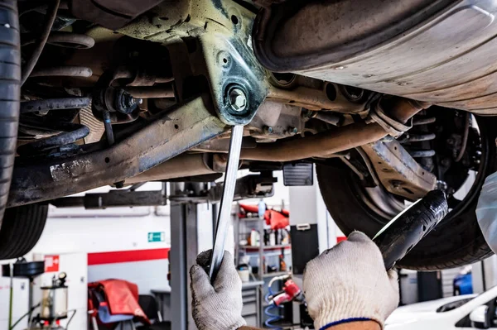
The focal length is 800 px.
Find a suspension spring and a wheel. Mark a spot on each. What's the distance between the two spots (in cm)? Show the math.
Suspension spring: pixel (420, 140), depth ~ 236.0 cm
Wheel: pixel (386, 206), depth ~ 255.7 cm
Offset across the image ~ 21.6 cm
Depth offset = 255.7 - 236.0 = 19.7 cm
Distance = sqrt(offset across the image**2 + depth offset**2) = sqrt(21.6**2 + 19.7**2) = 29.2 cm
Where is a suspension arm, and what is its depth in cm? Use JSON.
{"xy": [118, 155], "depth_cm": 155.7}
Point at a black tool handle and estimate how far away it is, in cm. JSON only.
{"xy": [411, 227], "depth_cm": 166.5}
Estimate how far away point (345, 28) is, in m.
1.459
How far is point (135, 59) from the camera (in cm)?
176.1
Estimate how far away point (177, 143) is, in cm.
159.0
